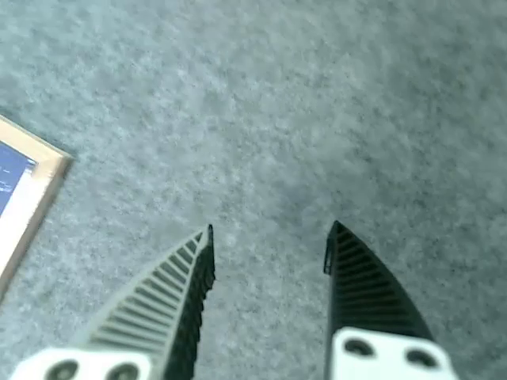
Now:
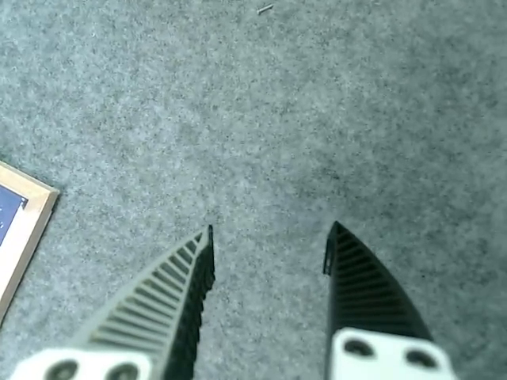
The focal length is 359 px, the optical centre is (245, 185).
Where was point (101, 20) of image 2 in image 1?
out of view
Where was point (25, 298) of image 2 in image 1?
[30, 268]
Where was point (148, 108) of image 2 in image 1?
[170, 71]
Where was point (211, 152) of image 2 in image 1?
[237, 125]
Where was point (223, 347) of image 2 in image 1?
[238, 330]
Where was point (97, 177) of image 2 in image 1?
[112, 144]
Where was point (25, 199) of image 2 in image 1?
[33, 162]
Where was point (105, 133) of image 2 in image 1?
[123, 96]
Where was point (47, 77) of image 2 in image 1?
[61, 30]
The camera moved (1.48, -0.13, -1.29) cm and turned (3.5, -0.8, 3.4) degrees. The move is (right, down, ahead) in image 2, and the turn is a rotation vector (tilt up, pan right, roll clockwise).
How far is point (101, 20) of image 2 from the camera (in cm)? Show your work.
Match in image 1: out of view, so can't triangulate
Estimated depth ≈ 19.0 cm
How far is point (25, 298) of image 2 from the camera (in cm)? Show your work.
Match in image 1: (30, 268)
Lens distortion: small
Corrected for the turn = (30, 268) rotated by (-3.5, 0.8, -3.4) degrees = (39, 303)
Disparity in x = 39 - 25 = 14 px
Pixels from centre = 39 - 245 = -206 px
Depth = (focal length * move right - pixels from centre * move ahead) / disparity = (359 * 1.48 - (-206) * (-1.29)) / 14 = (531.32 - 265.74) / 14 = 265.58 / 14 = 19.0 cm
